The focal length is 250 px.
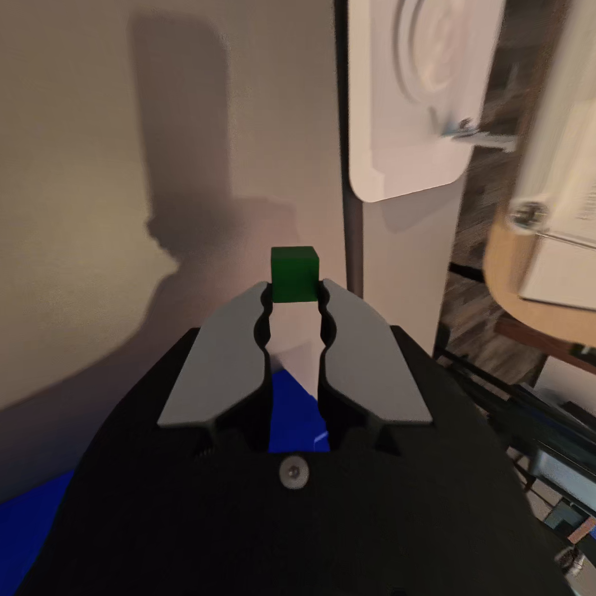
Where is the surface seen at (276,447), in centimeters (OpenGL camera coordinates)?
(-1.7, -11.3, -18.9)

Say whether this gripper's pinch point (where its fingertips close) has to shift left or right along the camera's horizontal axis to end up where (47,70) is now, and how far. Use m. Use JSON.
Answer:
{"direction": "left", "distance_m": 0.118}

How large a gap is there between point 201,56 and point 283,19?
0.190ft

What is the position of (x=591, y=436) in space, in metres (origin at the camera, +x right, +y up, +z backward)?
(1.385, -0.655, -1.181)

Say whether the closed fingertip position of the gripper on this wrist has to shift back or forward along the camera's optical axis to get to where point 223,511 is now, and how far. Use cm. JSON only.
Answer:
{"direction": "back", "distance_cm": 10.0}

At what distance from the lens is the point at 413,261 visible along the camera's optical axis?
31.2cm

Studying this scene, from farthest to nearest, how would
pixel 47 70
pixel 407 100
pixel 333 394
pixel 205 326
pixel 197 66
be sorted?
pixel 407 100, pixel 197 66, pixel 47 70, pixel 205 326, pixel 333 394

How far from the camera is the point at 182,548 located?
0.041 metres

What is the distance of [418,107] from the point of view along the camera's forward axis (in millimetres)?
221

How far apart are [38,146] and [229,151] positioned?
0.098m

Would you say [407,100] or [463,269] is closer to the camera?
[407,100]

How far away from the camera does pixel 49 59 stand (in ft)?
0.386

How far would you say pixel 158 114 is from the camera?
5.66 inches

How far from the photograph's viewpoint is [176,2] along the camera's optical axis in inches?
5.09

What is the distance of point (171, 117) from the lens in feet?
0.483

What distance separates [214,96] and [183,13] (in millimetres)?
36

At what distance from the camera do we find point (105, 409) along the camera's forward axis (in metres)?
0.198

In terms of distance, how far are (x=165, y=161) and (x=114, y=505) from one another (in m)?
0.170

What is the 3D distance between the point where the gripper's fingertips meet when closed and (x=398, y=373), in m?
0.082

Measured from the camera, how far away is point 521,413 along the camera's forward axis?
182.4cm

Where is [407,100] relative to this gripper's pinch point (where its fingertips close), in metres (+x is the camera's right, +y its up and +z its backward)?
(0.094, 0.161, -0.067)

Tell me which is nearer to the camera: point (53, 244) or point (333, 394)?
point (333, 394)

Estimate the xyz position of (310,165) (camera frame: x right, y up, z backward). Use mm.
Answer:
(10, 105, -199)

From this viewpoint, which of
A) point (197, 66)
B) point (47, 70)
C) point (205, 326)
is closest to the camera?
point (205, 326)

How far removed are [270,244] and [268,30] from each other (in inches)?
5.18

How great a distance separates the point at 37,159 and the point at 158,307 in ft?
0.336

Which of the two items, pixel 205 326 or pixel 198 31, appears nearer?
pixel 205 326
